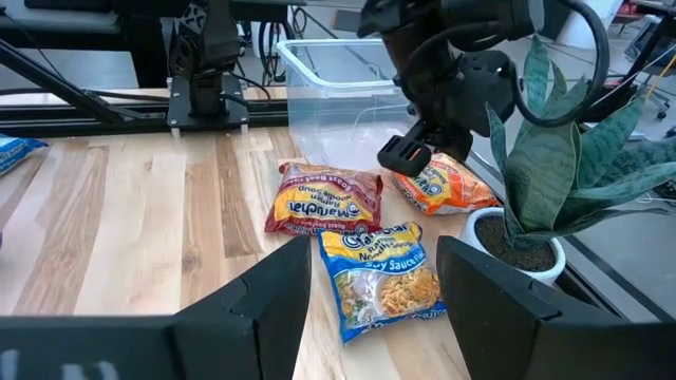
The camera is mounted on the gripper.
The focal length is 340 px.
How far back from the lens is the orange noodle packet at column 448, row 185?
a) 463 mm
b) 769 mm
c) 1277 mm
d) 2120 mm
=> a
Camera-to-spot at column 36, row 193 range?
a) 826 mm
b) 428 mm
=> b
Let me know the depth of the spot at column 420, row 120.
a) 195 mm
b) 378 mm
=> b
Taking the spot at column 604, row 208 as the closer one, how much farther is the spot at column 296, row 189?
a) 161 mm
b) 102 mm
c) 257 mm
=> a
